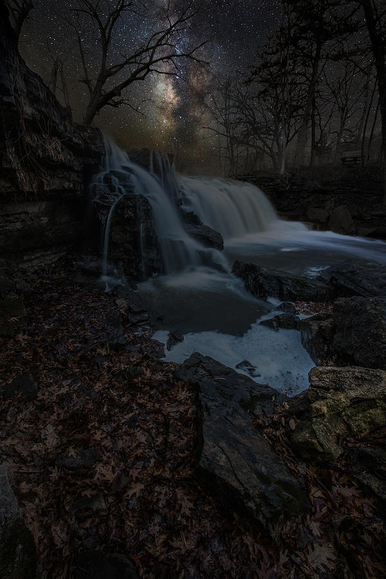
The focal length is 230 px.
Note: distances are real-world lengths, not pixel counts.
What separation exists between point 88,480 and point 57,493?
28 cm

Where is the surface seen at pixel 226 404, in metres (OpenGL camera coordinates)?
(0.47, -1.65, -3.24)

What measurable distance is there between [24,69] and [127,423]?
8.13 metres

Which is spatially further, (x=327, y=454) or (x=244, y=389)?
(x=244, y=389)

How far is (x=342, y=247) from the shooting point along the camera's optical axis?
1349 cm

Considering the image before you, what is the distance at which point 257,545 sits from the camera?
1916 mm

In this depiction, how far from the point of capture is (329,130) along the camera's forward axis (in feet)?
117

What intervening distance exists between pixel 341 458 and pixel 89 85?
22532mm

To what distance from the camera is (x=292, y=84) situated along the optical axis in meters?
21.8

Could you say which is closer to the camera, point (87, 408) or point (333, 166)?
point (87, 408)

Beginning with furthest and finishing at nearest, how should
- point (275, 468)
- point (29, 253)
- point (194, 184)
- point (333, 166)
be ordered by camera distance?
point (333, 166) → point (194, 184) → point (29, 253) → point (275, 468)

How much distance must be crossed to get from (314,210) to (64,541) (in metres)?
22.1

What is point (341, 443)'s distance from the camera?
243 centimetres

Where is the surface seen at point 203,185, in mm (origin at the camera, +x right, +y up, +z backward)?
(855, 8366, -18219)

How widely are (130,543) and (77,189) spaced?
9.48m

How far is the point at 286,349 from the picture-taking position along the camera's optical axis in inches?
204

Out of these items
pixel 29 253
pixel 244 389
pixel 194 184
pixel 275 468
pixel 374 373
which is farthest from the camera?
pixel 194 184

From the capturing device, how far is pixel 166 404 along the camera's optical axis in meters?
3.41

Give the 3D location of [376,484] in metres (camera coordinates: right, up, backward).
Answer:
(1.70, -1.81, -2.10)

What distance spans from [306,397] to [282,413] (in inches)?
16.4

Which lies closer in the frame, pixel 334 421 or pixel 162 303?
pixel 334 421

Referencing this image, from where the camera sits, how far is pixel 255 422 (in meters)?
3.03

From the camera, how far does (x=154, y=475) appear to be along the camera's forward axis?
2455mm
